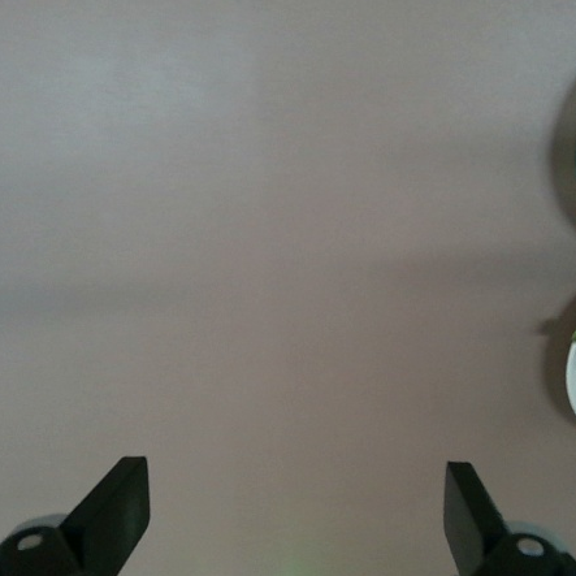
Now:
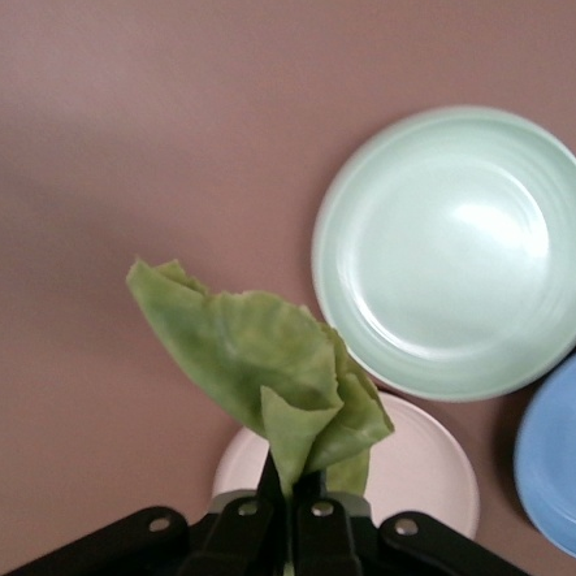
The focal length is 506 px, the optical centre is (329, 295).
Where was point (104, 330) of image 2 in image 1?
[415, 299]
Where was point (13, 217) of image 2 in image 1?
[326, 240]
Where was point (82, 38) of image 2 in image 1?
[342, 83]
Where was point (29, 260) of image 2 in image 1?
[345, 267]
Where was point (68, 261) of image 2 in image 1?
[375, 257]
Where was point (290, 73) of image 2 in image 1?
[512, 45]
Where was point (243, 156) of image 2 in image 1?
[490, 125]
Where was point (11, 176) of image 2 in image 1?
[316, 209]
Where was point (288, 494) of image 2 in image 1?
on the gripper
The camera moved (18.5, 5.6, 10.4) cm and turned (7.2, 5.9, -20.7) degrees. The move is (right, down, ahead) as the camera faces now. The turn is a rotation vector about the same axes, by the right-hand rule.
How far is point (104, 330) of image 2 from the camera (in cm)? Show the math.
In image 1: (415, 299)
Lens distortion: small
Corrected for the turn = (415, 299) rotated by (-7.2, -5.9, 20.7) degrees = (346, 382)
Shift in x = 346 - 104 = 242 px
Pixels from centre = 346 - 329 = 17 px
Depth = (focal length × move right - pixels from centre × move ahead) / shift = (506 × 18.5 - 17 × 10.4) / 242 = (9361 - 176.8) / 242 = 9184.2 / 242 = 38.0 cm
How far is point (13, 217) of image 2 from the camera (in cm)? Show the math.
In image 1: (326, 240)
Lens distortion: small
Corrected for the turn = (326, 240) rotated by (-7.2, -5.9, 20.7) degrees = (283, 296)
Shift in x = 283 - 13 = 270 px
Pixels from centre = 283 - 329 = -46 px
Depth = (focal length × move right - pixels from centre × move ahead) / shift = (506 × 18.5 - (-46) × 10.4) / 270 = (9361 - (-478.4)) / 270 = 9839.4 / 270 = 36.4 cm
